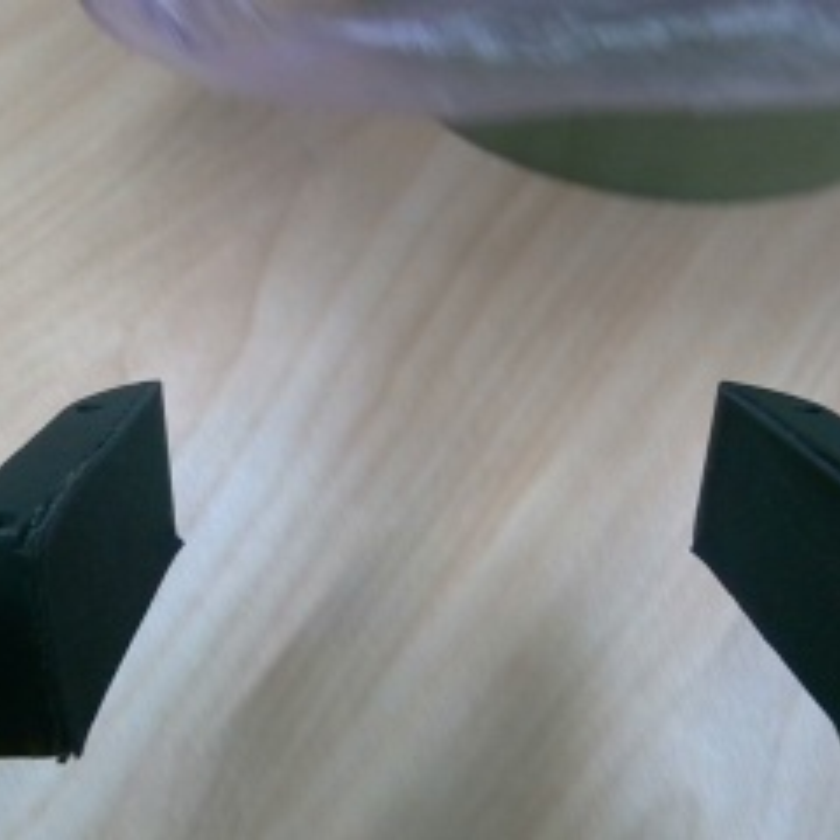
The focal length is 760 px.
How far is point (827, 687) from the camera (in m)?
0.077
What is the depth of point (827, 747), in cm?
11.8
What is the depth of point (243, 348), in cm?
15.6
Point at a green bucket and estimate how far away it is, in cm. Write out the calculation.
Location: (680, 155)
Endpoints: (698, 113), (701, 197)
Size in pixels = √((701 − 698)² + (197 − 113)²) = 84 px
True size ≈ 1.9 cm
Distance = focal length × true size ÷ size in pixels = 760 × 1.9 ÷ 84 = 17.2 cm
